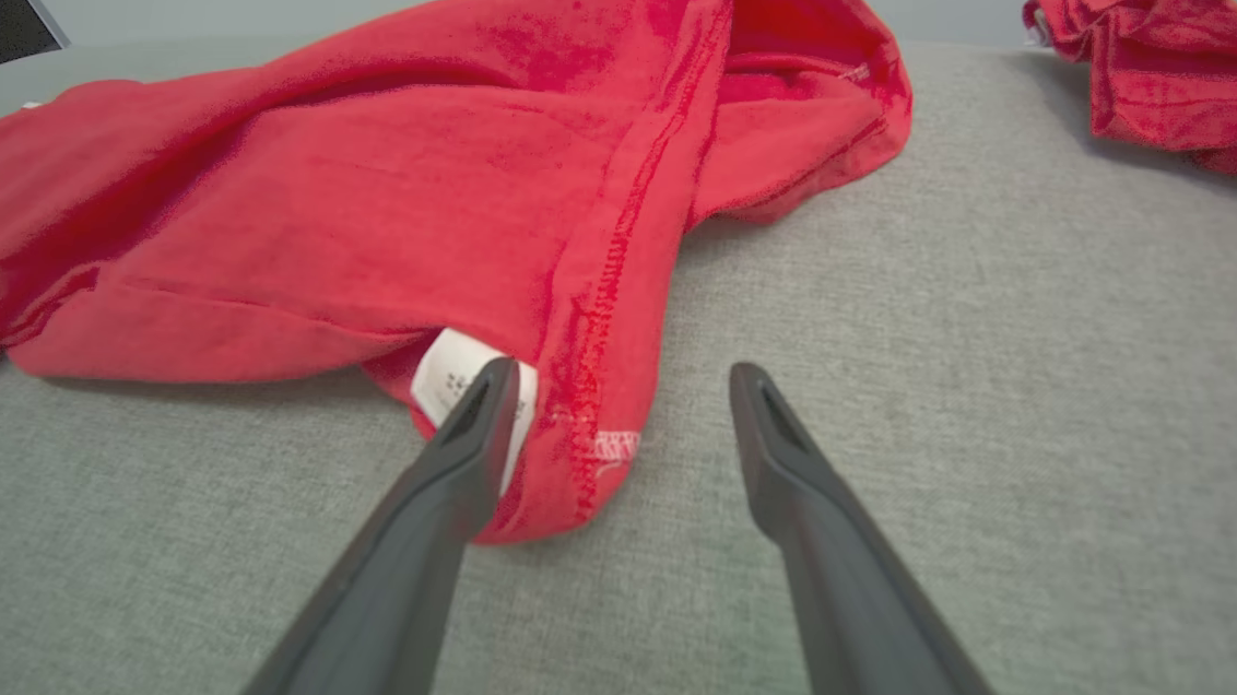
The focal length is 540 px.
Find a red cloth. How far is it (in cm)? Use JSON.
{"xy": [226, 225], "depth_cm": 13.2}
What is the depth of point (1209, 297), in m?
0.153
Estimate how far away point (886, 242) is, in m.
0.172
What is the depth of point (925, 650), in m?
0.057
